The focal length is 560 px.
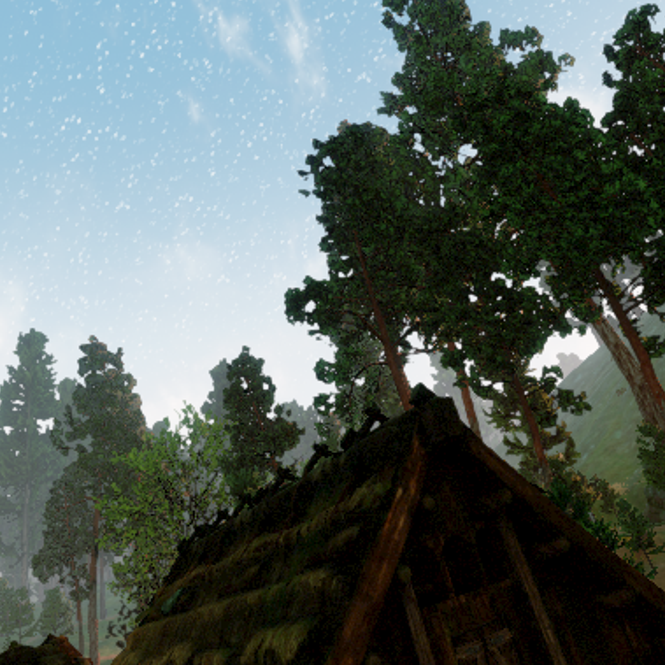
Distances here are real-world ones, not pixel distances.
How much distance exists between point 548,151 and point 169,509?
47.5 meters

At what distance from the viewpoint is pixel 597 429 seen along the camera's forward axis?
79.1 m

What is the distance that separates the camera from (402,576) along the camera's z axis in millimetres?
7008

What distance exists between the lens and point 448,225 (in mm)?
39738

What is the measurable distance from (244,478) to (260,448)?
6.48 m

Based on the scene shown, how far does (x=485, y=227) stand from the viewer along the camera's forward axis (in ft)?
116

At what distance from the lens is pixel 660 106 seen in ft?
118

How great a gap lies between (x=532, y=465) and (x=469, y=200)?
2764 centimetres

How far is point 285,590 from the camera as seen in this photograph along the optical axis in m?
8.16

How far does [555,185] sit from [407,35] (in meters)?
41.9

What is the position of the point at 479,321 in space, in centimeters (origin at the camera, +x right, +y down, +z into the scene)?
(922, -88, 3595)

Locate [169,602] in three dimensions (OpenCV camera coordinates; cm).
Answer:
(-381, 616, 1355)

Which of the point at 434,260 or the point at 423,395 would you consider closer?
the point at 423,395

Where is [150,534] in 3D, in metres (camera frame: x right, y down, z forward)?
(-18.33, 19.75, 57.56)

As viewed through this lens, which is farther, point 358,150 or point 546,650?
point 358,150

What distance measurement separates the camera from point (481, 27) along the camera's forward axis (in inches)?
2299

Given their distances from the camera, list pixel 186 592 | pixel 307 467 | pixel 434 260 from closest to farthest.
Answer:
pixel 307 467
pixel 186 592
pixel 434 260

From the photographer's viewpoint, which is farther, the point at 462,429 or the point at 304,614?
the point at 462,429

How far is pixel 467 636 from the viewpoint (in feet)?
25.6

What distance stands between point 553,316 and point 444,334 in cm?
797

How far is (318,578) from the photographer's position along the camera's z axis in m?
7.28

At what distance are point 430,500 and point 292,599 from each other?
224cm

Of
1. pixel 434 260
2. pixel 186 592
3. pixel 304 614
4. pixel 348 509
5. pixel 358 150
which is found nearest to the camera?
pixel 304 614
